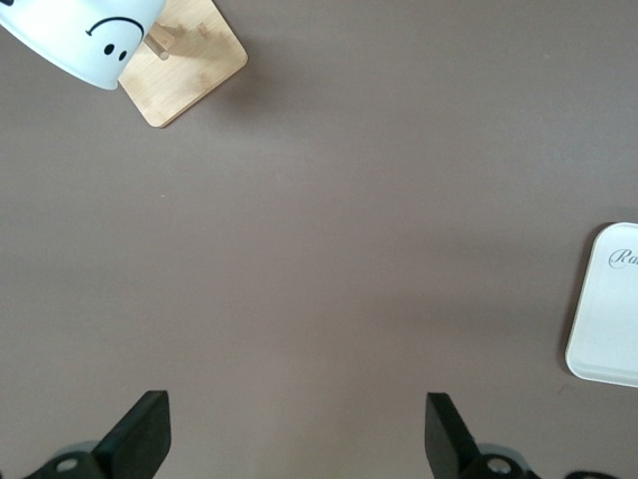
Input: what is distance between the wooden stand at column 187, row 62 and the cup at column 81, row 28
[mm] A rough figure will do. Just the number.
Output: 281
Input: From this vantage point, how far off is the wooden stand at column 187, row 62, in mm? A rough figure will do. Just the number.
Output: 576
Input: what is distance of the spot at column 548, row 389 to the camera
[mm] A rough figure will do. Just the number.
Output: 605
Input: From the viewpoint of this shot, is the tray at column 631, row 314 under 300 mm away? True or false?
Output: false
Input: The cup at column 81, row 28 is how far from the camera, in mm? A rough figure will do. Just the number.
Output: 308
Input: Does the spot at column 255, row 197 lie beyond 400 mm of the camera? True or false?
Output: true
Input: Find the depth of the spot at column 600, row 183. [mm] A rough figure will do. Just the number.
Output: 562
